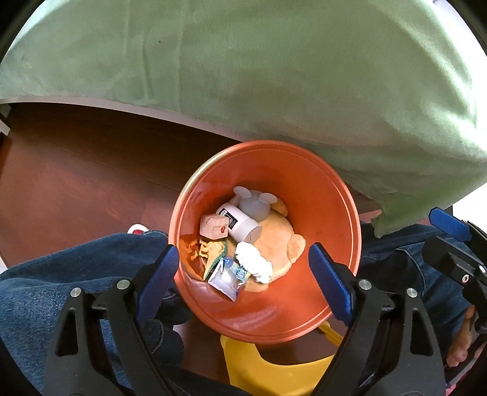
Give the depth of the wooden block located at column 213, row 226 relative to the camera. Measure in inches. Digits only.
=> 11.7
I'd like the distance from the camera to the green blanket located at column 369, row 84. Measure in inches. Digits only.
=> 4.4
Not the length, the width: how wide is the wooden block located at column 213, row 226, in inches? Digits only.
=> 1.8
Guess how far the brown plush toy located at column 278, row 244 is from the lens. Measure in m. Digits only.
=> 0.347
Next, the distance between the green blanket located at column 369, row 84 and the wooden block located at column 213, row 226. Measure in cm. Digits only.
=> 28.1
